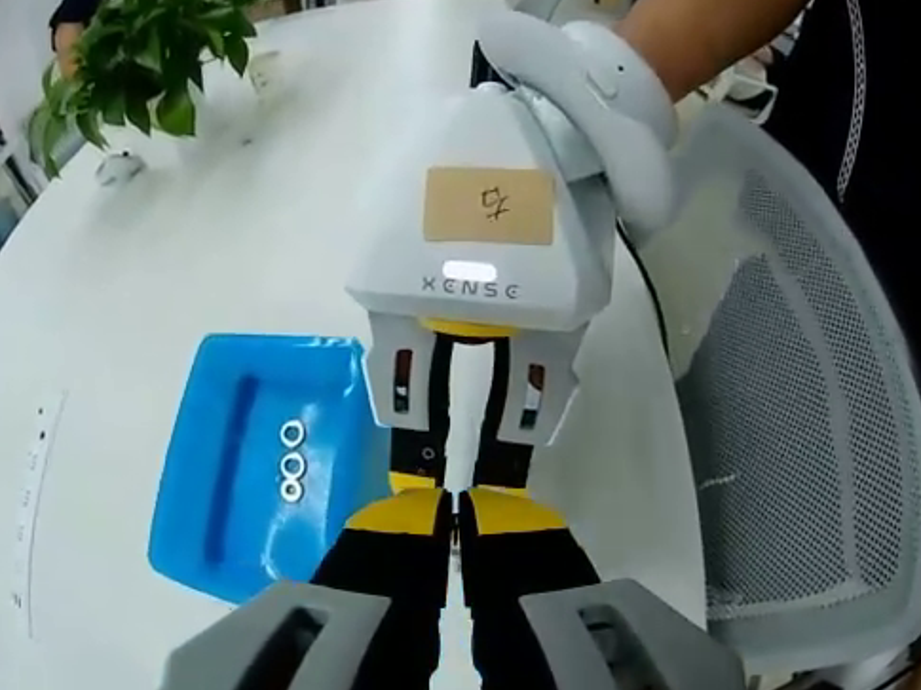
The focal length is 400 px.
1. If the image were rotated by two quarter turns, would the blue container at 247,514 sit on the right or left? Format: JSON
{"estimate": "right"}
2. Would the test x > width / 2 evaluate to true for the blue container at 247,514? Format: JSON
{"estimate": "no"}
